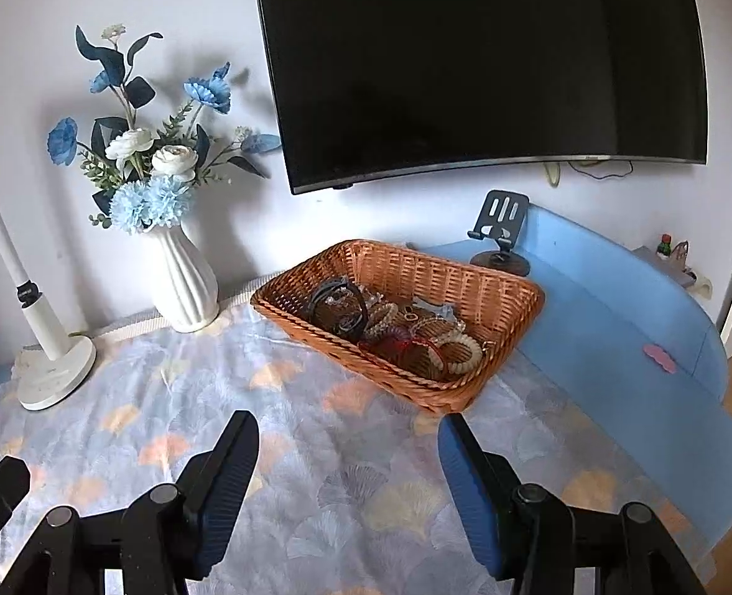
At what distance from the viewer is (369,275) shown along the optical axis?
20.69 inches

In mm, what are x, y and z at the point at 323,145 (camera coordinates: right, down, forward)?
(-50, -182, 430)

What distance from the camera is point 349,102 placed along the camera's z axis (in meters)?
0.413

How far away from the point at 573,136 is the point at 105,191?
0.683 meters

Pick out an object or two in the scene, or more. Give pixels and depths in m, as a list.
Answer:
- jewelry (402,326): 0.414 m
- basket (501,304): 0.403 m
- flowers (146,155): 0.398 m

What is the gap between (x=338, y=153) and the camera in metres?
0.438

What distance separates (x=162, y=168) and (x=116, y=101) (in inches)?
6.67

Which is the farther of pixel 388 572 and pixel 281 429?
pixel 281 429

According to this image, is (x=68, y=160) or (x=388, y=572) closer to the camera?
(x=388, y=572)

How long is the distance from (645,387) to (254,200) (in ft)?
1.833

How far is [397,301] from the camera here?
18.87 inches

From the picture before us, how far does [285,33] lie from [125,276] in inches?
16.91

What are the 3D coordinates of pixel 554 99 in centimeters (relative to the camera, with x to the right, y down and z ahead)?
(28.1, -29.7, 46.5)

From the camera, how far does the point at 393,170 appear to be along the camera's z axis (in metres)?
0.464

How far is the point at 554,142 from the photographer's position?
0.497 meters

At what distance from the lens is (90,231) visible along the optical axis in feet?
1.552

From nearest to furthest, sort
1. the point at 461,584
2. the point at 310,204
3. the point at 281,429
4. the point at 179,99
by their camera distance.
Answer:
the point at 461,584 → the point at 281,429 → the point at 179,99 → the point at 310,204

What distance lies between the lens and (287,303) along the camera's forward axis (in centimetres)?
46.8
